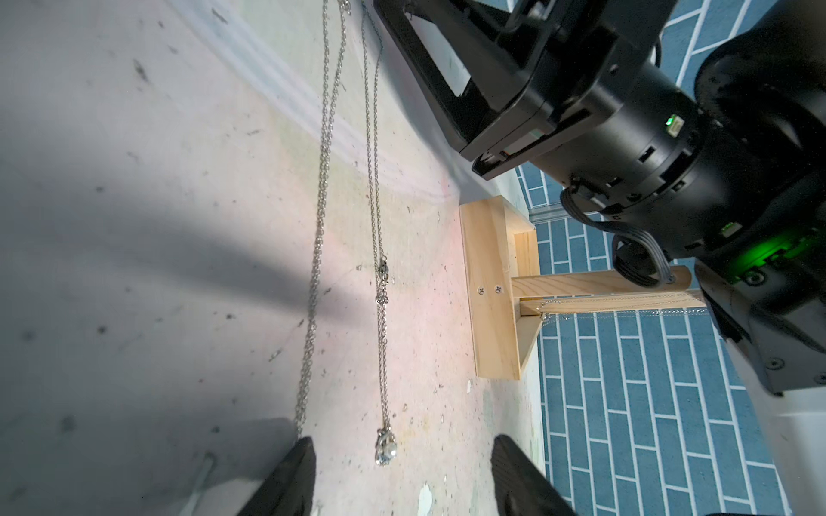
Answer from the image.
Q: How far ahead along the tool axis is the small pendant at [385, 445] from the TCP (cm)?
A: 2.7 cm along the approach axis.
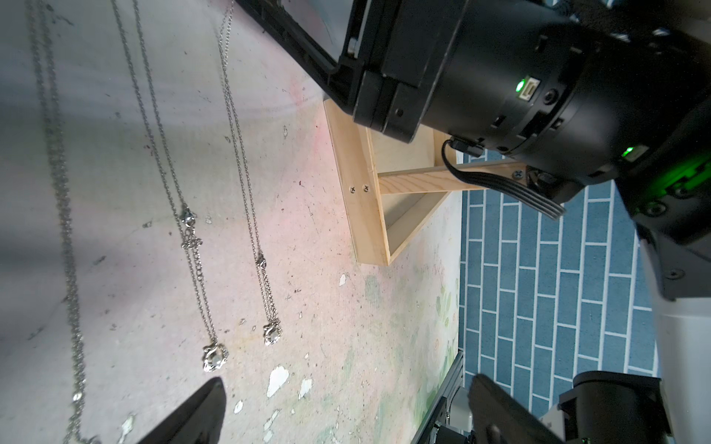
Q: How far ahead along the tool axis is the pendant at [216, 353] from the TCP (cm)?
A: 4.3 cm along the approach axis.
